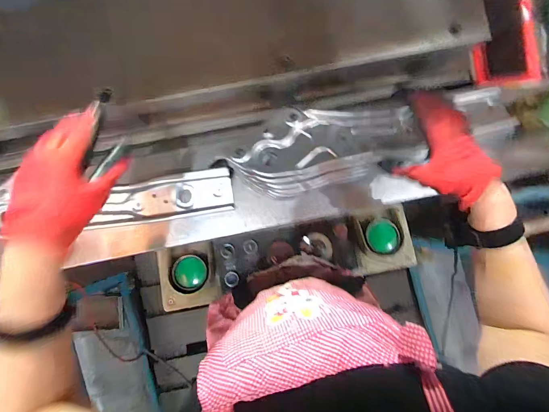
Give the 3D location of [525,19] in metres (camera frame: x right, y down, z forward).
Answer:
(0.454, -0.338, 0.550)

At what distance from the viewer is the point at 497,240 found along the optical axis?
0.361 metres

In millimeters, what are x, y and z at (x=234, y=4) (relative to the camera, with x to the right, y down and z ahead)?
(-78, -389, 588)

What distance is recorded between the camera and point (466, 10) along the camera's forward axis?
436 mm

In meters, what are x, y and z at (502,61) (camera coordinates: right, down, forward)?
(0.439, -0.278, 0.586)

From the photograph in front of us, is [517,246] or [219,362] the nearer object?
[219,362]

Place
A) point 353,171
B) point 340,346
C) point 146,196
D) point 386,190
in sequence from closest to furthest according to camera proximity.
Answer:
point 340,346, point 353,171, point 146,196, point 386,190

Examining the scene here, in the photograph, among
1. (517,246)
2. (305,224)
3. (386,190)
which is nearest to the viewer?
(517,246)

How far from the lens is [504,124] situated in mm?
489

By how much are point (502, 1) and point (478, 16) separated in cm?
20.8

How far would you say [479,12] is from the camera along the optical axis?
0.430 meters

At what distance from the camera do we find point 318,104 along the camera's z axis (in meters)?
0.549

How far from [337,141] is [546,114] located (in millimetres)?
325

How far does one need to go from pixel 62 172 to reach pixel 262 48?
478 millimetres

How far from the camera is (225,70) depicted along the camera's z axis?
2.115 feet

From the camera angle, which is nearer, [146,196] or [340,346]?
[340,346]

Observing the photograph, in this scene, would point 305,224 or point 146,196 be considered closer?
point 146,196

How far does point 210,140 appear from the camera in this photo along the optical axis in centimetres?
55.6

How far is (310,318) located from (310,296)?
66 mm

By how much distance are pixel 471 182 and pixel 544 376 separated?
0.656ft

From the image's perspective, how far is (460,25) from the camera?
17.00 inches

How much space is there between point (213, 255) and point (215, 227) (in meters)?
0.151

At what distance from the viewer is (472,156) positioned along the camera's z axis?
0.352 m
